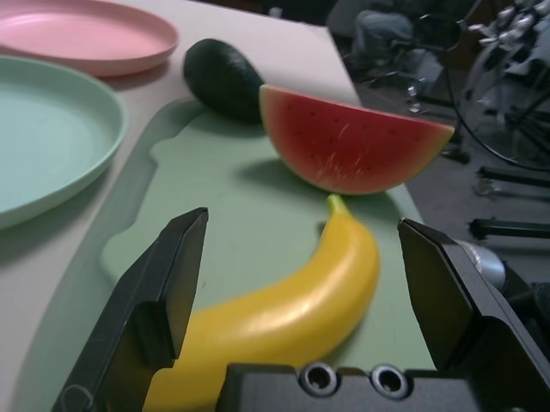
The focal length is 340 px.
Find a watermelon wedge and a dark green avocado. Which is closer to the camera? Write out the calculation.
Watermelon wedge: pixel (346, 149), depth ≈ 23.4 cm
Dark green avocado: pixel (222, 79), depth ≈ 28.7 cm
Depths: 23.4 < 28.7
Answer: watermelon wedge
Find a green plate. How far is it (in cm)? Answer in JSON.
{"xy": [64, 122], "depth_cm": 25.8}
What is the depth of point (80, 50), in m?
0.358
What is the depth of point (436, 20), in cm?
238.4
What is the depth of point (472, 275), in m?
0.088
